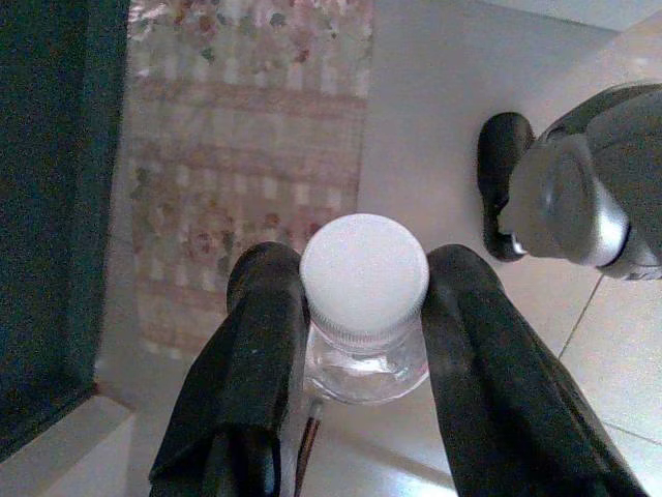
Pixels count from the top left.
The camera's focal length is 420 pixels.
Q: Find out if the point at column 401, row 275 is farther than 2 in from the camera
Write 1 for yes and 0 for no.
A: 1
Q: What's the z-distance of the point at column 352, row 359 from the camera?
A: 10.6 cm.
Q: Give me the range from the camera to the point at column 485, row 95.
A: 55.2 cm.
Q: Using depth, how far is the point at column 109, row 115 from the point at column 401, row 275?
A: 72.0 cm.
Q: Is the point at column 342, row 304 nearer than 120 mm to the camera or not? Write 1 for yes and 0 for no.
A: 1
